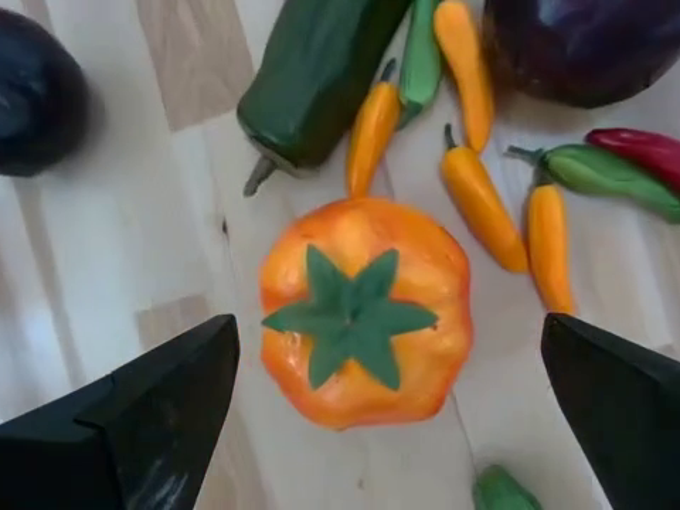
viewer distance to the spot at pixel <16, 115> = 17.8 centimetres.
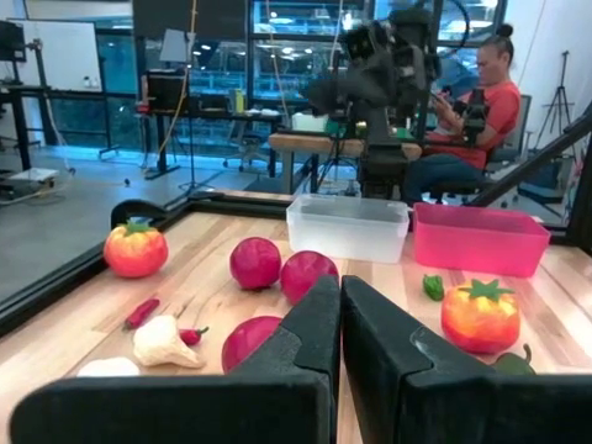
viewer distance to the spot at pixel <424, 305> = 48.3 centimetres.
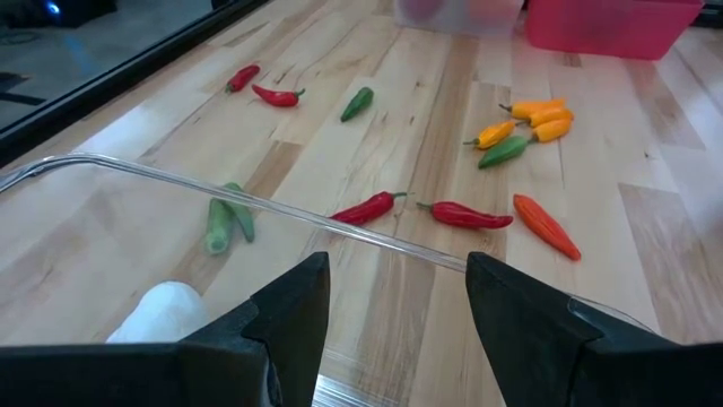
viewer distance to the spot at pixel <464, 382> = 18.6 centimetres.
